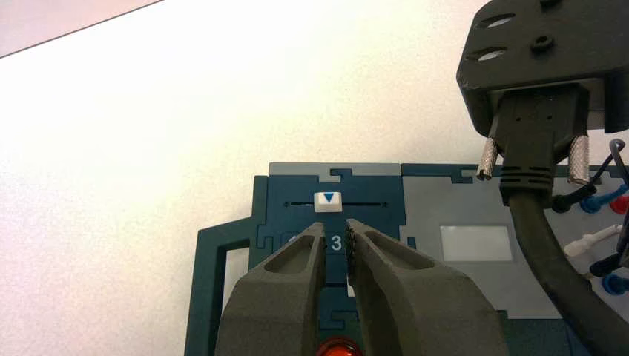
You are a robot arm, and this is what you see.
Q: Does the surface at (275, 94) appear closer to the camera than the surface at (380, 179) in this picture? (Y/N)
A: N
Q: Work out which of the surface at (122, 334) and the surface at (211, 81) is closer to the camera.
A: the surface at (122, 334)
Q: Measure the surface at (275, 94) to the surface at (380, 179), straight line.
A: 7.0 in
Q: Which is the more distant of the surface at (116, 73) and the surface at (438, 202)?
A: the surface at (116, 73)
